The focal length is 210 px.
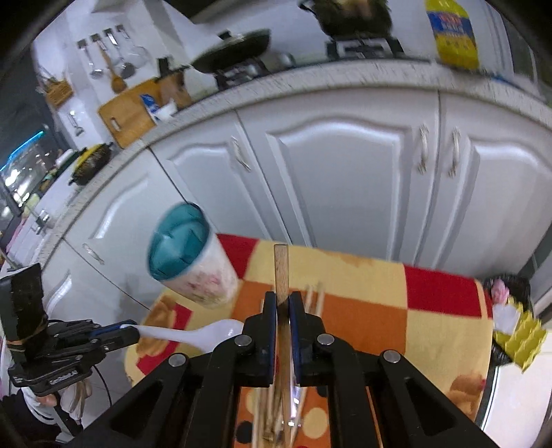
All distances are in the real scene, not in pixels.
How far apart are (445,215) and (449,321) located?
13.14 inches

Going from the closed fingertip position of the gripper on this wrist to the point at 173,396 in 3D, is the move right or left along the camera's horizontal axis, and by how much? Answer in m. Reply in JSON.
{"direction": "left", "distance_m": 0.034}

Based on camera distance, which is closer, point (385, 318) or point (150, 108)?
point (385, 318)

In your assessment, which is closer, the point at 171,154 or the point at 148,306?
the point at 171,154

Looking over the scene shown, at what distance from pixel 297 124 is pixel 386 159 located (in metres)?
0.209

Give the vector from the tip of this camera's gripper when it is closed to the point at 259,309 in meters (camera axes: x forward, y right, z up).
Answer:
(0.188, -0.030, -0.065)

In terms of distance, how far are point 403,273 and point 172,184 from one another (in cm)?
87.0

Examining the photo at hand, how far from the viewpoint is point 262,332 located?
8.7 centimetres

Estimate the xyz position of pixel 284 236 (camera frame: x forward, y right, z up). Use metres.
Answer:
(0.791, 0.023, 0.029)

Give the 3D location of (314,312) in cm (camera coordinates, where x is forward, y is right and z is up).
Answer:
(28.5, 5.1, -9.5)

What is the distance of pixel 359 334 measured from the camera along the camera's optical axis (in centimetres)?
24.5

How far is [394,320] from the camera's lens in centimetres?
23.8

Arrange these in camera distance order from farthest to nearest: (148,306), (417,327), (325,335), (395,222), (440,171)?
(148,306)
(395,222)
(440,171)
(417,327)
(325,335)

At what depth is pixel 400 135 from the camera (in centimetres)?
33.1

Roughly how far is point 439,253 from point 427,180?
271 mm

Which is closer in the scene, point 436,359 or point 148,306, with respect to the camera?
point 436,359

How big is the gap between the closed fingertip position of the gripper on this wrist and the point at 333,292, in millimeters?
189

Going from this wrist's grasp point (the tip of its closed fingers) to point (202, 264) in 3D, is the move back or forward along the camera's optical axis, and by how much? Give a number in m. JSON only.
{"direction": "forward", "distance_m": 0.143}

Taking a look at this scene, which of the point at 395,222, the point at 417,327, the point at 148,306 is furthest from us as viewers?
the point at 148,306

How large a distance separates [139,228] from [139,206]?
0.088 meters

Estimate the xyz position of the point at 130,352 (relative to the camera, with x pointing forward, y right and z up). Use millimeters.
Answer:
(324, -311, -228)

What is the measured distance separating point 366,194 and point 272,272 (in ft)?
1.036

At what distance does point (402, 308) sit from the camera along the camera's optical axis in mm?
244

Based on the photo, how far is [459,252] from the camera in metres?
0.467

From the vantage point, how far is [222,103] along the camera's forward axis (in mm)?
401

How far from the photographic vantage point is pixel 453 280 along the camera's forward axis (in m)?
0.233

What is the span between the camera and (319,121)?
0.387 meters
